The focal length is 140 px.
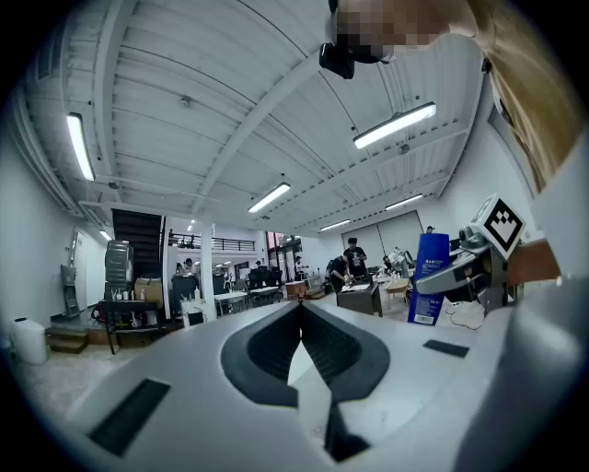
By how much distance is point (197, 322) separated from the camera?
1.974m

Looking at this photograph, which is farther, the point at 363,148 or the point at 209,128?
the point at 363,148

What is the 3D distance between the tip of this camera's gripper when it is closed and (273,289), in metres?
3.971

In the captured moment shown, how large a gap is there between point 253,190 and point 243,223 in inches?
59.82

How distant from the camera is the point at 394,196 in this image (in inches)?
135.76

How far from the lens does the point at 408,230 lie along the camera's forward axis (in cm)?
438.9

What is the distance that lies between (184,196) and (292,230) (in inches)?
133.67

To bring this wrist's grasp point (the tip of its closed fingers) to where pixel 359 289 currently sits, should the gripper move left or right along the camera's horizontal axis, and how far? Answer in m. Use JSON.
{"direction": "right", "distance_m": 0.907}

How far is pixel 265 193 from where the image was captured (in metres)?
2.911

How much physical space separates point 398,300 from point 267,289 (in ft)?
11.021

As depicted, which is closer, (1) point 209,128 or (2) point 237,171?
(1) point 209,128

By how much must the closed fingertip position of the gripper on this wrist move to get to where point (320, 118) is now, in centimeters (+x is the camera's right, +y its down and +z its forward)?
(29.7, -151.0, 133.8)

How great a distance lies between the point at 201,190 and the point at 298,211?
8.534 ft

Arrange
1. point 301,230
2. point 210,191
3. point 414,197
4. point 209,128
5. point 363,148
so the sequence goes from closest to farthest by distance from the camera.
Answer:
point 209,128
point 363,148
point 210,191
point 414,197
point 301,230

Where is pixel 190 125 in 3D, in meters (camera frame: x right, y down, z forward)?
(-1.273, -1.295, 1.168)

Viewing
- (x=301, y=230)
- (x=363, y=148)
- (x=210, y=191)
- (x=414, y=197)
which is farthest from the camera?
(x=301, y=230)

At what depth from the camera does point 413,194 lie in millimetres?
3726

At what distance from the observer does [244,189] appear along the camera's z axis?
267.2 cm

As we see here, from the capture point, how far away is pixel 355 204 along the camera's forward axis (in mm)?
4096

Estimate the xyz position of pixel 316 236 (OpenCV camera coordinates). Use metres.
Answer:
(0.757, 0.097, 5.330)

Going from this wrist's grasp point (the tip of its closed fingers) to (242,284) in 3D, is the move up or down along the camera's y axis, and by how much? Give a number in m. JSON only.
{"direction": "down", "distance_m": 1.538}

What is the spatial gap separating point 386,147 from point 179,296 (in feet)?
16.461

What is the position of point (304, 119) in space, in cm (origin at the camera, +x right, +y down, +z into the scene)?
(9.5, -142.8, 144.7)

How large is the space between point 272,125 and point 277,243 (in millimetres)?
4573

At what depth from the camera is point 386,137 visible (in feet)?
5.717

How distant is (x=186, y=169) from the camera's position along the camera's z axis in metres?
1.794

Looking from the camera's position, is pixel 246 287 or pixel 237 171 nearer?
pixel 237 171
